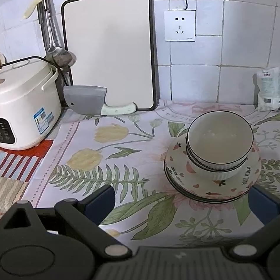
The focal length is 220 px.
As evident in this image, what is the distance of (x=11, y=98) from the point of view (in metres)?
0.466

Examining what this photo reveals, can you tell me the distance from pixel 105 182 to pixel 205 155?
0.221 m

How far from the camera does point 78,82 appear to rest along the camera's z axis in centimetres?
65.2

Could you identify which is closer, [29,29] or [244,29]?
[244,29]

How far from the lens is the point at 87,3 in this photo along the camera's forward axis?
1.694 ft

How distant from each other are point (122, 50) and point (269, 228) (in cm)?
59.3

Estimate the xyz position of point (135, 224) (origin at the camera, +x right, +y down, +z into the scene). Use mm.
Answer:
(-11, 155, 391)

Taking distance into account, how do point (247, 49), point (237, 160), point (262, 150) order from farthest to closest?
point (247, 49), point (262, 150), point (237, 160)

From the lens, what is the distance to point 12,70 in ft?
1.704

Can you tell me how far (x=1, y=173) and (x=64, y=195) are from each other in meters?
0.234

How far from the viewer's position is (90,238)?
0.071 m

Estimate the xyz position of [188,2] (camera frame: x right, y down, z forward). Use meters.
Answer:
(0.114, -0.366, 0.496)

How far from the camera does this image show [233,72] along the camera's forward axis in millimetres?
609

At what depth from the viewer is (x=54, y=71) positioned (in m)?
0.616

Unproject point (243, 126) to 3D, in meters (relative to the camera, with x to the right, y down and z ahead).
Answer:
(0.200, -0.027, 0.399)

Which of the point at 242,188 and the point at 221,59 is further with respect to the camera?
the point at 221,59

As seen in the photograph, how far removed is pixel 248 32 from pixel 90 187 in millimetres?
578

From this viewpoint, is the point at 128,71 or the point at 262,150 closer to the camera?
the point at 262,150

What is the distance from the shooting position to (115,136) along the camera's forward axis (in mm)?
589

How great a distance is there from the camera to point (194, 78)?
644mm

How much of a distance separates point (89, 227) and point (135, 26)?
56.8cm

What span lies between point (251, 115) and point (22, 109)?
64.5 centimetres

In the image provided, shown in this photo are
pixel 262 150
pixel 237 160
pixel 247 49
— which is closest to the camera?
pixel 237 160
